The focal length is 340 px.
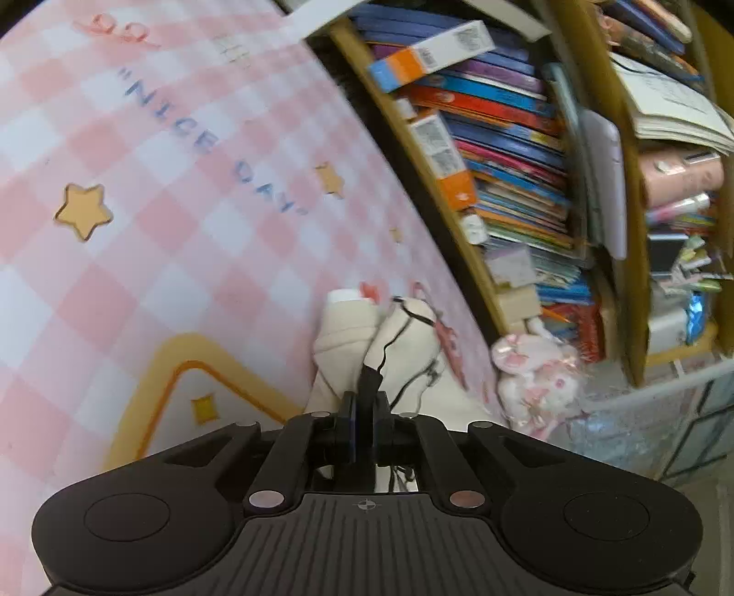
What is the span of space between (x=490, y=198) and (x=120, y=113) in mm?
509

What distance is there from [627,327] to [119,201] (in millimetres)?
856

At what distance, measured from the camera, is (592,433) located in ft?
4.437

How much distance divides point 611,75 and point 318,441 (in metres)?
0.479

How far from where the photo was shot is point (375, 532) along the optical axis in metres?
0.051

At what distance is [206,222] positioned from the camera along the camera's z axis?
14.9cm

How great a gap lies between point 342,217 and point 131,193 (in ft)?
0.566

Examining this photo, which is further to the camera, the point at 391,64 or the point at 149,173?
the point at 391,64

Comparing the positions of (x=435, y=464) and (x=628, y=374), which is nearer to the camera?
(x=435, y=464)

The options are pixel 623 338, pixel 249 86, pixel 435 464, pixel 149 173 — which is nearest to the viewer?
pixel 435 464

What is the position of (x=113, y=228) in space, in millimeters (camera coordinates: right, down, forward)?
(-101, -35, 105)

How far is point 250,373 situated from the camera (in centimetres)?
15.2

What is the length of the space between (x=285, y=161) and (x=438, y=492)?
222 mm

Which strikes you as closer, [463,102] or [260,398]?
[260,398]

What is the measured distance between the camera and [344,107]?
33.5 cm

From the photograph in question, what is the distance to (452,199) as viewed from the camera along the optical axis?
0.452 metres

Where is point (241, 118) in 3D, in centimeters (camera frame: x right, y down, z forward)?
(-8.3, -13.0, 18.6)

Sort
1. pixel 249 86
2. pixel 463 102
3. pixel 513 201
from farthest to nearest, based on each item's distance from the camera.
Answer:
pixel 513 201 > pixel 463 102 > pixel 249 86

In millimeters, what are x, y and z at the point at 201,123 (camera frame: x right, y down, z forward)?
(-95, -110, 155)

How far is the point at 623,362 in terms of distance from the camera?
68.7 centimetres

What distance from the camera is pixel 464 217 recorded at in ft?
1.606

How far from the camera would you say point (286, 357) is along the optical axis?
175mm

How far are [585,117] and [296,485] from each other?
0.495m
